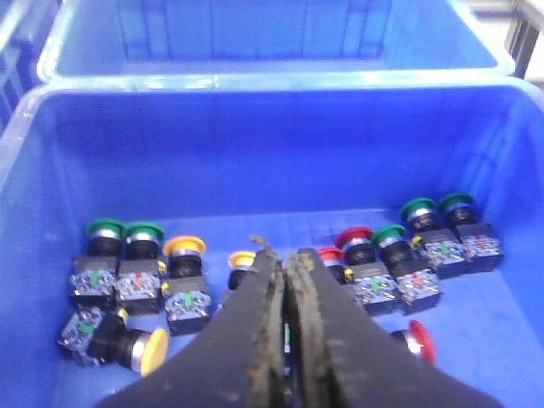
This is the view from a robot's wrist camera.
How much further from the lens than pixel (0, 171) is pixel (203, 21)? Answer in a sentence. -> The depth gap between pixel (0, 171) and the farther pixel (203, 21) is 317 millimetres.
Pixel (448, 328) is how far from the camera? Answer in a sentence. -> The z-distance from the camera to pixel (448, 328) is 427 millimetres.
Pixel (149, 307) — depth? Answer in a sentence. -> Looking through the camera, pixel (149, 307) is about 409 millimetres away.
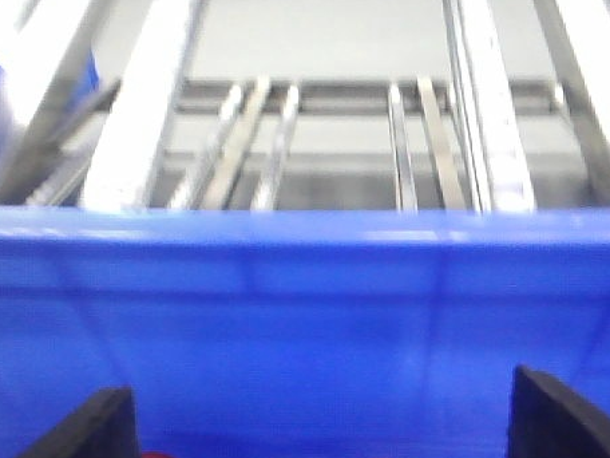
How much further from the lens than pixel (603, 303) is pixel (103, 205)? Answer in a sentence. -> The depth gap between pixel (603, 303) and the farther pixel (103, 205) is 227 millimetres.
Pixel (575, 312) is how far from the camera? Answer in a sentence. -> The z-distance from the camera to pixel (575, 312) is 237 millimetres.
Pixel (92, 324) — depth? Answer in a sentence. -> Looking through the camera, pixel (92, 324) is about 264 millimetres away.
